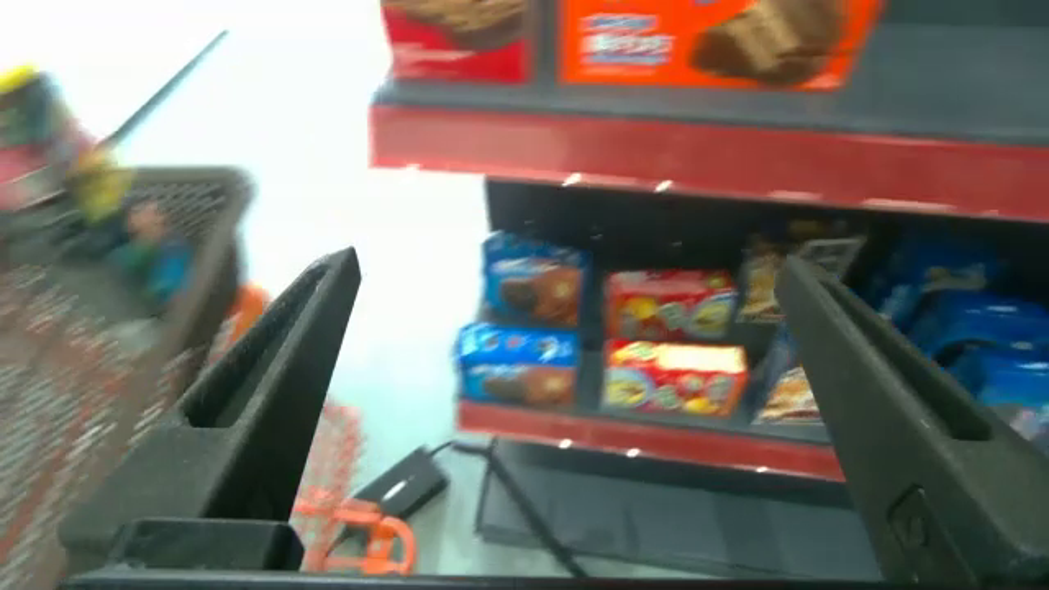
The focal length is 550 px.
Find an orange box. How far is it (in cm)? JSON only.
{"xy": [726, 43], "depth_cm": 31.3}
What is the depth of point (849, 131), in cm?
31.0
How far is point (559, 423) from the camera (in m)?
0.643
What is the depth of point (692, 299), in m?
0.634
